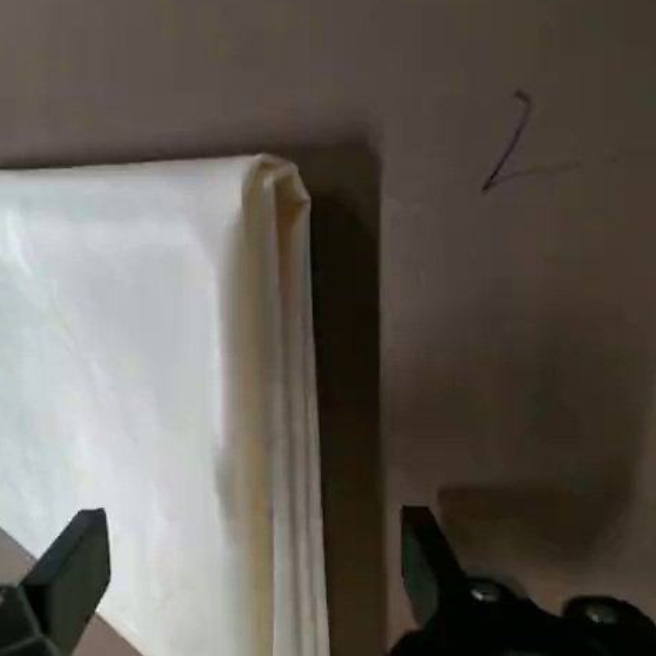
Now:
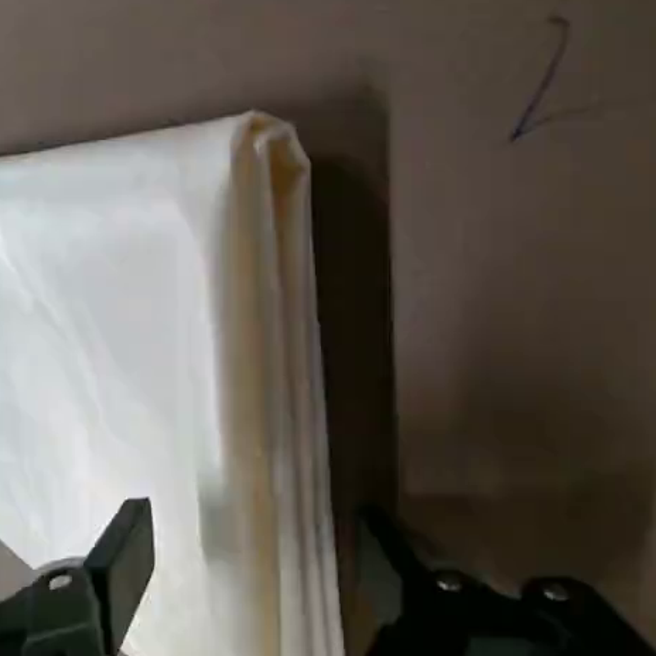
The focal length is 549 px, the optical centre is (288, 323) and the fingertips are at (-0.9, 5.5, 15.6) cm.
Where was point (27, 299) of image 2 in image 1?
[42, 302]
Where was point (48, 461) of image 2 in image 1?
[55, 454]
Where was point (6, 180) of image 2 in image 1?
[27, 192]
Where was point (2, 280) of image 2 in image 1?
[18, 284]
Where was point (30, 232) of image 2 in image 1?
[47, 242]
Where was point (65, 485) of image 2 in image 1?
[69, 475]
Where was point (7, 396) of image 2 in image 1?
[14, 391]
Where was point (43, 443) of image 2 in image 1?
[50, 436]
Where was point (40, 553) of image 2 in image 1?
[38, 540]
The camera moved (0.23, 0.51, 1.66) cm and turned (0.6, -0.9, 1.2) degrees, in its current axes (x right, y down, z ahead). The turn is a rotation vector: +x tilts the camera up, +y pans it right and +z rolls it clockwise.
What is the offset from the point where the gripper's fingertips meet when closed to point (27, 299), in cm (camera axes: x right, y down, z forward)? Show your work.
Same point in image 1: (42, 302)
Lens distortion: small
With the camera's turn undone = (42, 302) rotated by (-0.6, 0.9, -1.2) degrees = (52, 313)
Parallax in x = 52 - 27 = 25 px
Pixels from centre = 52 - 288 = -236 px
Depth = (focal length · move right - pixels from centre · move ahead) / parallax = (549 · 0.23 - (-236) · 1.66) / 25 = (126.27 - (-391.76)) / 25 = 518.03 / 25 = 20.7 cm
Right of the camera = (x - centre x) · depth / focal length = (27 - 288) · 20.7 / 549 = -9.8 cm
Down from the camera = (y - centre y) · depth / focal length = (299 - 323) · 20.7 / 549 = -0.9 cm
From the fingertips = (right, down, depth) - fingertips = (-9.8, -0.9, 20.7) - (-0.9, 5.5, 15.6) = (-8.9, -6.4, 5.1) cm
Between the fingers? no
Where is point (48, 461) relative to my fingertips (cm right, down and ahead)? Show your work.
Same point in image 1: (55, 454)
Lens distortion: small
With the camera's turn undone = (55, 454) rotated by (-0.6, 0.9, -1.2) degrees = (67, 464)
Parallax in x = 67 - 48 = 19 px
Pixels from centre = 67 - 288 = -221 px
Depth = (focal length · move right - pixels from centre · move ahead) / parallax = (549 · 0.23 - (-221) · 1.66) / 19 = (126.27 - (-366.86)) / 19 = 493.13 / 19 = 26.0 cm
Right of the camera = (x - centre x) · depth / focal length = (48 - 288) · 26.0 / 549 = -11.4 cm
Down from the camera = (y - centre y) · depth / focal length = (461 - 323) · 26.0 / 549 = 6.5 cm
From the fingertips = (right, down, depth) - fingertips = (-11.4, 6.5, 26.0) - (-0.9, 5.5, 15.6) = (-10.5, 1.0, 10.4) cm
Between the fingers? no
